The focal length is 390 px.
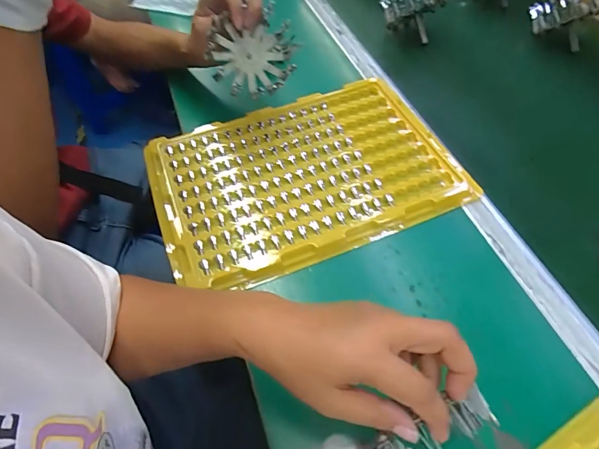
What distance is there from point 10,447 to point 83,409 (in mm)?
41

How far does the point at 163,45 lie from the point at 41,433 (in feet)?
1.699

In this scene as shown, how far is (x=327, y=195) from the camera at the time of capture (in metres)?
0.470

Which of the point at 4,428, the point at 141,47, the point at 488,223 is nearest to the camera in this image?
the point at 4,428

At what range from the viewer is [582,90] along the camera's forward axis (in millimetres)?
588

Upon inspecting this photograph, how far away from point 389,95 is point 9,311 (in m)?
0.523

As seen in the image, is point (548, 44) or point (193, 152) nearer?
point (193, 152)

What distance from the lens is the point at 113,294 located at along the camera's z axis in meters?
0.317

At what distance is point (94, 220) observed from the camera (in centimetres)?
61.5

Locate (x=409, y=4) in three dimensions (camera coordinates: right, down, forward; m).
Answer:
(0.180, -0.359, 0.625)

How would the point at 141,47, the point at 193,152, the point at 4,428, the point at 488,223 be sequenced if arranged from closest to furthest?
the point at 4,428 → the point at 488,223 → the point at 193,152 → the point at 141,47

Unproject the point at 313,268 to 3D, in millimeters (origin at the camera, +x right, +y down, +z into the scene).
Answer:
(16, 49, 432)

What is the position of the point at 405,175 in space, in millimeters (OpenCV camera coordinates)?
(136, -63, 490)

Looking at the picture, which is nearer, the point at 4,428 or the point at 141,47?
the point at 4,428

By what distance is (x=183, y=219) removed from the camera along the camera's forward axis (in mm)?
461

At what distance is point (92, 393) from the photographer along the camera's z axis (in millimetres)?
232

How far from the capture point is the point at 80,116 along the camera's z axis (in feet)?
5.332

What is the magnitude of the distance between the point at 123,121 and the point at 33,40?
141.7 cm

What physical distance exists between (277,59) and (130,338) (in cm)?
36.5

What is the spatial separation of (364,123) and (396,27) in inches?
10.58

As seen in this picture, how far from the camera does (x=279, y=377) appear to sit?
0.844 feet

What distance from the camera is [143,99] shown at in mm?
1570

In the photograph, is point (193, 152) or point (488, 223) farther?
point (193, 152)
